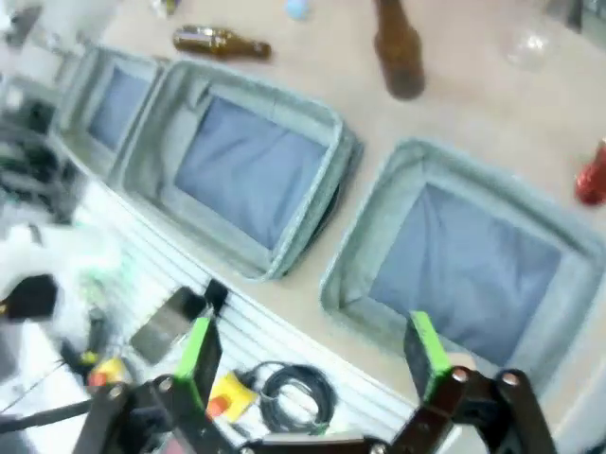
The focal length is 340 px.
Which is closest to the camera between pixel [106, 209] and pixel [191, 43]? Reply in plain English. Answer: Pretty sure it's pixel [191, 43].
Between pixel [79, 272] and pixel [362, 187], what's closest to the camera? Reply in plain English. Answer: Pixel [362, 187] is nearer the lens.
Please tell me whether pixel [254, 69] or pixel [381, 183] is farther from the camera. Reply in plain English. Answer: Pixel [254, 69] is the more distant one.
